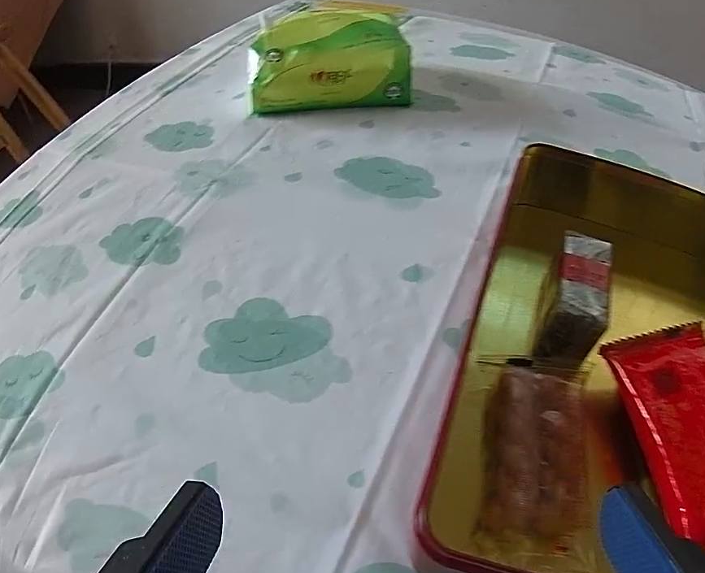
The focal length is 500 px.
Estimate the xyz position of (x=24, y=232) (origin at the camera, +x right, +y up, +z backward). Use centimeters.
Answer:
(-25.4, 4.9, -32.7)

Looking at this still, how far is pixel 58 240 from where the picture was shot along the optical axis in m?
0.316

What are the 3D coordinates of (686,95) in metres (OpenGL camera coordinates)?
(0.374, 0.237, -0.458)

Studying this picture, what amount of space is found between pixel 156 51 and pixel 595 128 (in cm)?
180.4

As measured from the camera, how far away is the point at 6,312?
27.4 centimetres

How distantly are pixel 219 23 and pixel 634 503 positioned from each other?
1.771 metres

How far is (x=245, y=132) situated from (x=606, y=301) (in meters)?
0.297

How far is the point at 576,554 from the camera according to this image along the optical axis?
0.158 meters

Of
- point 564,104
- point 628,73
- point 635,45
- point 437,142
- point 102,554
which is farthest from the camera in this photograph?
point 635,45

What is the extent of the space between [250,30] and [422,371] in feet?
1.716

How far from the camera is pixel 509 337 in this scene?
0.241 metres

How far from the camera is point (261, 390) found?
8.99 inches

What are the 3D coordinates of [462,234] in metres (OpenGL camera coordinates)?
(0.065, 0.032, -0.293)

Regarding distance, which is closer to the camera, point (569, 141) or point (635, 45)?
point (569, 141)

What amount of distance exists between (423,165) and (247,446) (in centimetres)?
22.5

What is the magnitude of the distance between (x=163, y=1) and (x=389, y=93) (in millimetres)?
1609

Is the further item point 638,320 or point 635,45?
point 635,45

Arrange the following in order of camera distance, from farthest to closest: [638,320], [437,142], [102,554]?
[437,142] → [638,320] → [102,554]

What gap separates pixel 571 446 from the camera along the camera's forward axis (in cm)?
18.1

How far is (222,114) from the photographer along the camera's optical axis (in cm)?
41.2

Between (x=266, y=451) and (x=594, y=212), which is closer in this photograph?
(x=266, y=451)

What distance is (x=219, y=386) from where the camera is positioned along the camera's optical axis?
23.1 cm

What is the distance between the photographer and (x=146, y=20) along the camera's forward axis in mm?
1606
